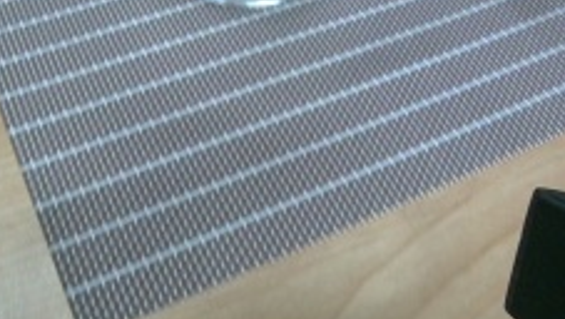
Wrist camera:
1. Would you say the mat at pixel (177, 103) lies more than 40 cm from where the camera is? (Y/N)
N.
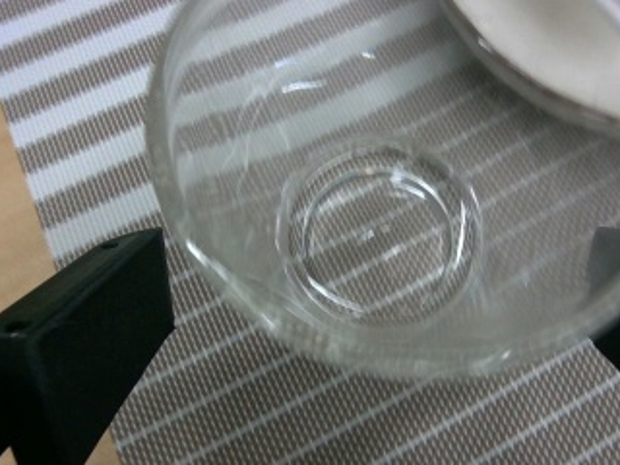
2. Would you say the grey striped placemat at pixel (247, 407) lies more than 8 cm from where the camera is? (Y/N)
Y.
